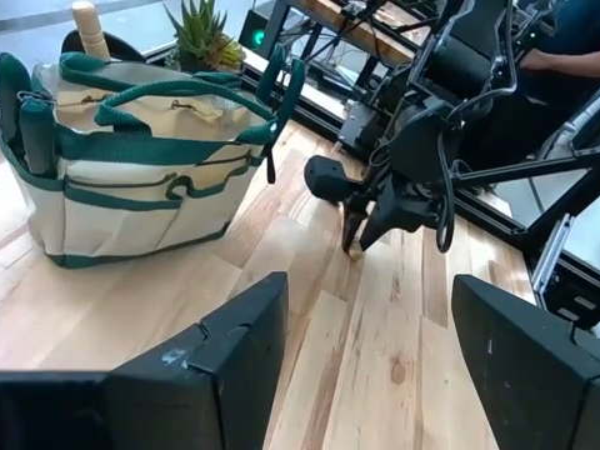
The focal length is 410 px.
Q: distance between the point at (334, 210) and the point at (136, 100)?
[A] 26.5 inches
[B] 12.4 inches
[B]
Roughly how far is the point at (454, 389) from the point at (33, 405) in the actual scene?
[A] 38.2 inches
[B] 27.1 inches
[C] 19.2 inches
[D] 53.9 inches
[C]
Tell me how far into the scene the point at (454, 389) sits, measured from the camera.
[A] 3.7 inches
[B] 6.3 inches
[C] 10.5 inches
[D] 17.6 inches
[D]
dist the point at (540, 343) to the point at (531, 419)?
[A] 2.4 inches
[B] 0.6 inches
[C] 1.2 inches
[B]
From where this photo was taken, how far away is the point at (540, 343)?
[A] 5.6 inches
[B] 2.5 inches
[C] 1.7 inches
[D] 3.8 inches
[B]
